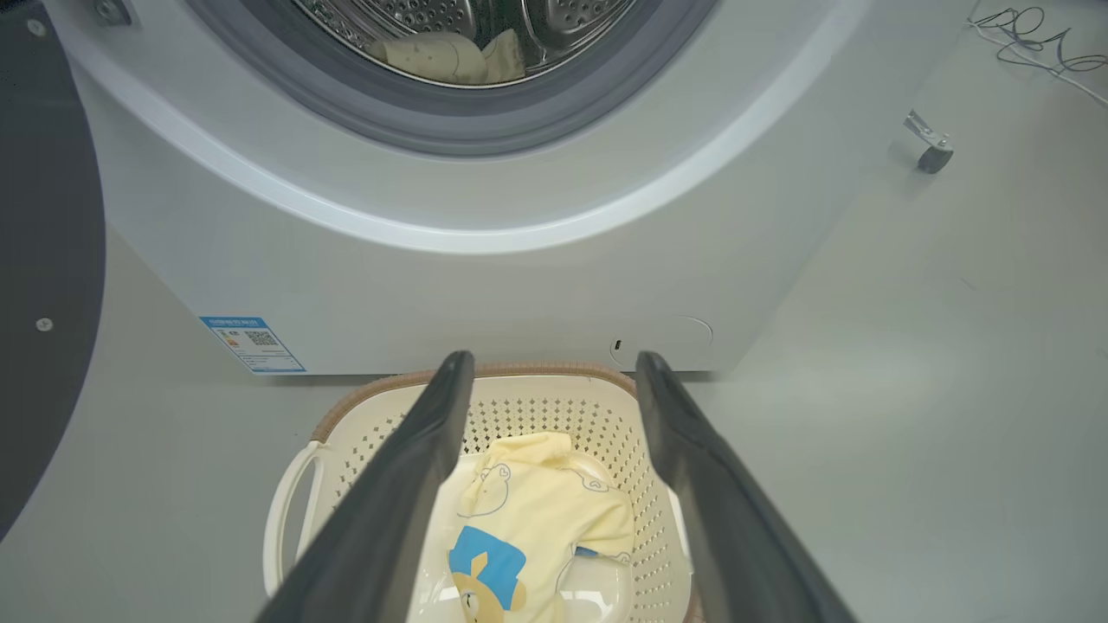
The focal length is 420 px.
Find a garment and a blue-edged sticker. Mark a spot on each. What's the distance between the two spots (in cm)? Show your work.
Garment: pixel (540, 511), depth ≈ 38.0 cm
Blue-edged sticker: pixel (248, 336), depth ≈ 44.0 cm
Gap in the image plane ≈ 34.5 cm
Depth gap = 44.0 − 38.0 = 6.0 cm
Total distance = √(gap in the image plane² + depth gap²) = √(34.5² + 6.0²) = 35.0 cm
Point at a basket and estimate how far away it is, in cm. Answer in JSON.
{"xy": [571, 399], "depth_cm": 40.3}
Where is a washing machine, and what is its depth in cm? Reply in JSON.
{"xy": [386, 217], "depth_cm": 34.0}
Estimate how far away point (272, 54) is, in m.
0.24
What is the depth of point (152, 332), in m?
0.59
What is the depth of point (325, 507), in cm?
33.7
